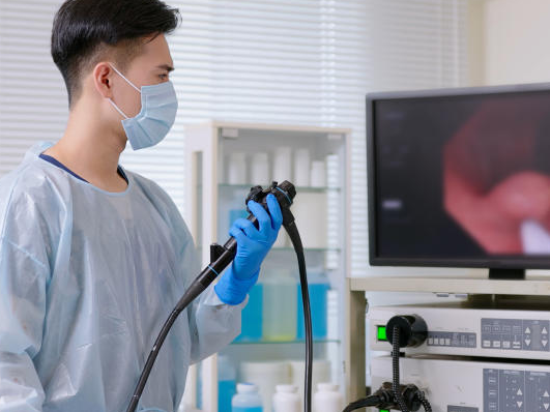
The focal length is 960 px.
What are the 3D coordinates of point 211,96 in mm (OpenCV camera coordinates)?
(-210, -363, 3189)

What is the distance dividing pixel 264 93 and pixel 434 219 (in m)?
1.36

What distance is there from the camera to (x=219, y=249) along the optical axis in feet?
5.21

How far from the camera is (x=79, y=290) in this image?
1.48 m

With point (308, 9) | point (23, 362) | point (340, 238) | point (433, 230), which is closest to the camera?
point (23, 362)

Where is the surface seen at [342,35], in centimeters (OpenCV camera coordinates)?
(24, -60, 338)

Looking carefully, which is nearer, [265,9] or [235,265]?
[235,265]

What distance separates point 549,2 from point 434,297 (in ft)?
3.79

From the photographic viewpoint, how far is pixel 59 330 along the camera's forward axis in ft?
4.79

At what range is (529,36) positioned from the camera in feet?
10.8

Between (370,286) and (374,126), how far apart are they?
35cm

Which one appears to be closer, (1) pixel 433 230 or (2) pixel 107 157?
(2) pixel 107 157

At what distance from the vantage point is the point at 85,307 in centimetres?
147

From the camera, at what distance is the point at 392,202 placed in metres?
2.06

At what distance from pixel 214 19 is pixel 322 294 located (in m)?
1.03

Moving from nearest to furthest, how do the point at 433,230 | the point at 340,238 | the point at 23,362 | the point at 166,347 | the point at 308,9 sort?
the point at 23,362, the point at 166,347, the point at 433,230, the point at 340,238, the point at 308,9

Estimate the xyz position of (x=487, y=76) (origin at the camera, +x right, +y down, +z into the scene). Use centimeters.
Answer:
(78, -48, 353)

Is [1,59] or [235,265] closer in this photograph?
[235,265]

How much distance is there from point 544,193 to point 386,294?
140 centimetres

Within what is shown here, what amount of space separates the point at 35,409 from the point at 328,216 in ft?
5.21

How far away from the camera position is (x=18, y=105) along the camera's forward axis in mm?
2896

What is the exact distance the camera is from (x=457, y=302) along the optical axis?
7.10 ft

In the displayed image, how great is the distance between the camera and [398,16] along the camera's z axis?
346cm
